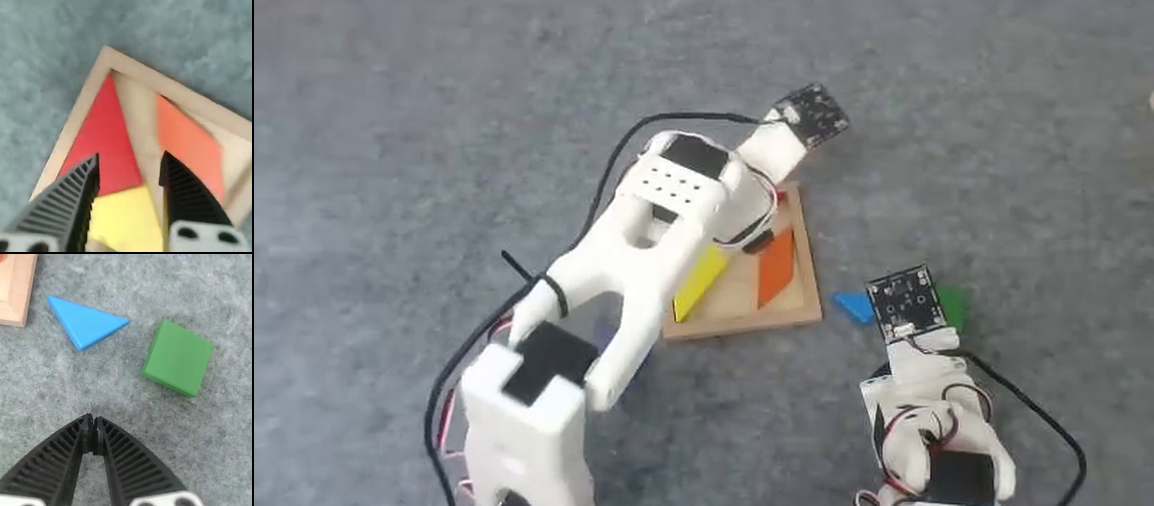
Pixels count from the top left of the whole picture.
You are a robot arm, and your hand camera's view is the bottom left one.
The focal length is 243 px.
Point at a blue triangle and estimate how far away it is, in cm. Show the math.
Location: (85, 324)
Edges: (76, 347), (88, 307)
Size in the image = √((88 - 76)² + (347 - 307)²) = 42 px
Physical size ≈ 2.4 cm
Depth = focal length × physical size / size in the image = 243 × 2.4 / 42 = 13.9 cm
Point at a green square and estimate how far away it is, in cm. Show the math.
Location: (178, 357)
Edges: (150, 348), (206, 369)
Size in the image = √((206 - 150)² + (369 - 348)²) = 60 px
Physical size ≈ 3.6 cm
Depth = focal length × physical size / size in the image = 243 × 3.6 / 60 = 14.6 cm
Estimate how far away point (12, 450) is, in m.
0.128
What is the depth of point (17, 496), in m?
0.074
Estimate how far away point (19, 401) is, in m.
0.132
